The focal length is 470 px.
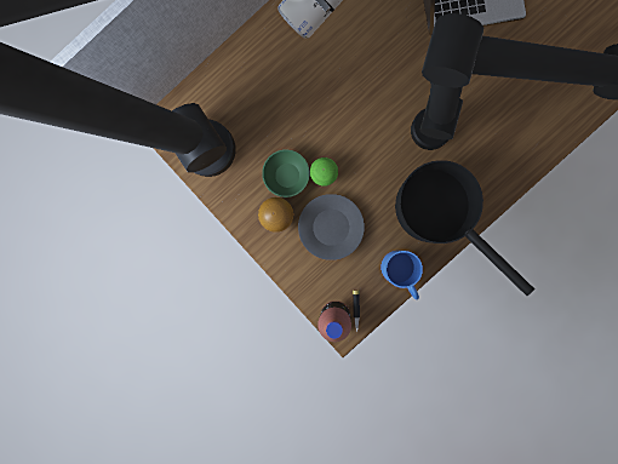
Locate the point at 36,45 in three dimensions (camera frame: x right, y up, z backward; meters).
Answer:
(-1.069, 0.734, -1.933)

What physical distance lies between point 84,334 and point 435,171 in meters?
1.537

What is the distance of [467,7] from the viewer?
3.410 feet

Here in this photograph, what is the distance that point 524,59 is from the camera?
2.231 ft

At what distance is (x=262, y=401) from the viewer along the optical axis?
183.4cm

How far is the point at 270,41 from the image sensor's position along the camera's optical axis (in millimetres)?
1081

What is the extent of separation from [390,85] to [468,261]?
0.958 m

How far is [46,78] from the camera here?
1.744ft

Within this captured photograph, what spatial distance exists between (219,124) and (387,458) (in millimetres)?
1428

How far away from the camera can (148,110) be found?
73.9cm

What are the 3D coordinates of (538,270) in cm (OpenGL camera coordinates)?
(88.2, -14.8, -177.4)

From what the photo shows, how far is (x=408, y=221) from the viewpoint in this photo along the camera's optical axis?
1.045 meters

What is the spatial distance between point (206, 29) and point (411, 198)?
559 mm

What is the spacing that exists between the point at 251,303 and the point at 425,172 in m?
1.023

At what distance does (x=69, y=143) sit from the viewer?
1913 mm

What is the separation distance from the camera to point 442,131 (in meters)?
0.903

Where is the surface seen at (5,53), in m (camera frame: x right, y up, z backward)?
(-0.297, 0.175, -0.482)

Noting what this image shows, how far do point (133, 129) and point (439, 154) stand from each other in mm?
644
